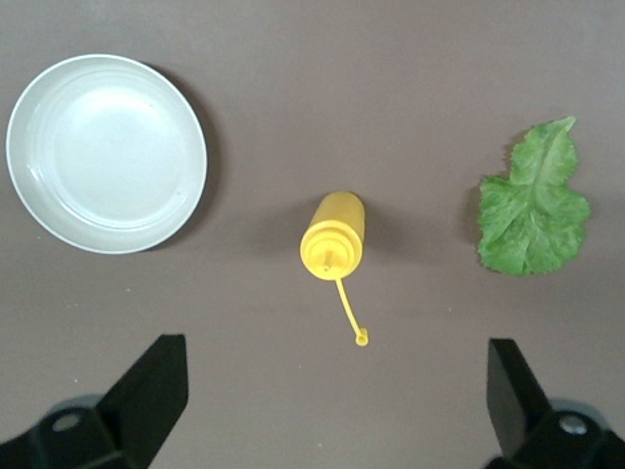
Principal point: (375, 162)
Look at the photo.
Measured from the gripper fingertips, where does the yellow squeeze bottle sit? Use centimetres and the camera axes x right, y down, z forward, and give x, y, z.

(-2.1, -0.2, 22.0)

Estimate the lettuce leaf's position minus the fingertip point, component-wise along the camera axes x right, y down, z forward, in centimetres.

(17.1, -0.5, 35.8)

